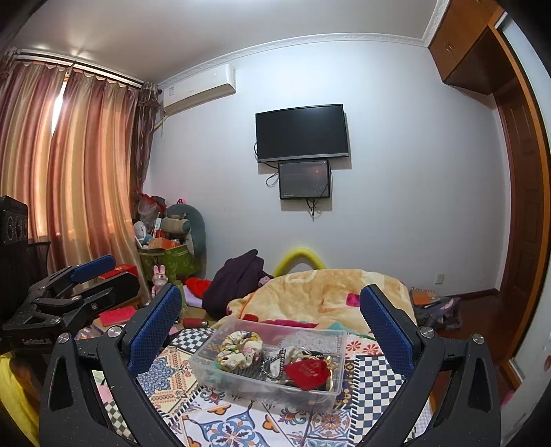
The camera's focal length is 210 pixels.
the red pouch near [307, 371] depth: 0.271 m.
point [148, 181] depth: 2.159 m.
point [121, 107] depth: 1.546 m.
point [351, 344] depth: 0.468 m.
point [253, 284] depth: 1.071 m.
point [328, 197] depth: 1.572 m.
